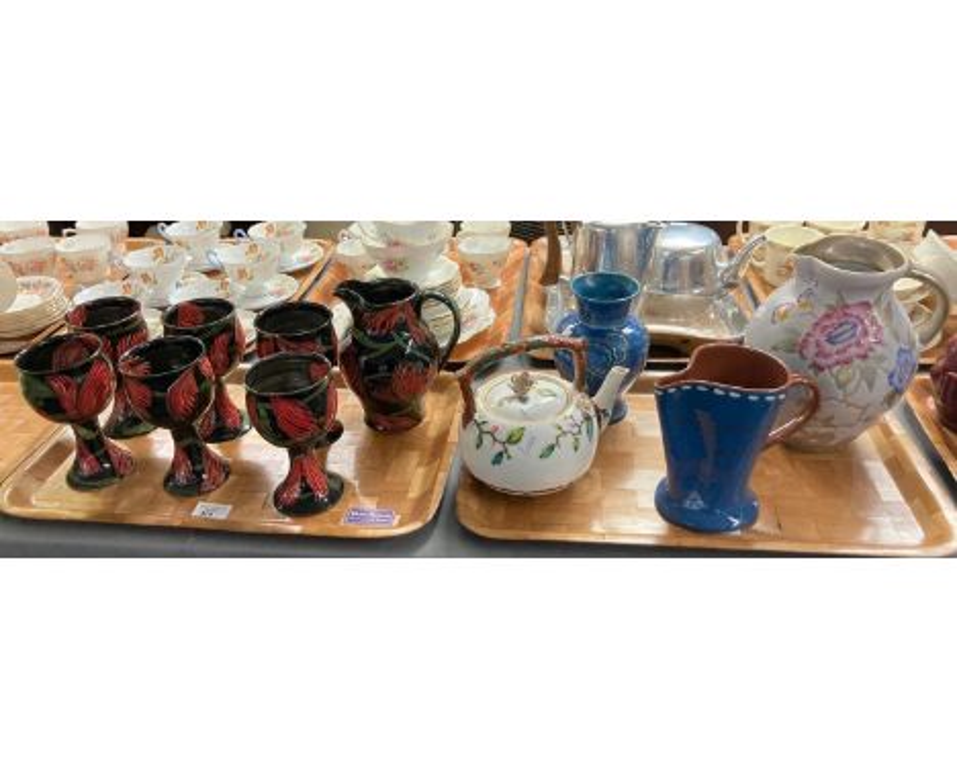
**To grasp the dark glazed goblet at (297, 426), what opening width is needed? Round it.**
7 cm

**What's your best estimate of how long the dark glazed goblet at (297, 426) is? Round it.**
15 cm

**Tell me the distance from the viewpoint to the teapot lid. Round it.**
103 cm

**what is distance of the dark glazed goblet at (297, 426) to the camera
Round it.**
99 cm

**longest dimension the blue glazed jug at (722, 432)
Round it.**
16 cm

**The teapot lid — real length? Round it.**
9 cm

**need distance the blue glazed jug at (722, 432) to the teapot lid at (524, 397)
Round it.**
18 cm

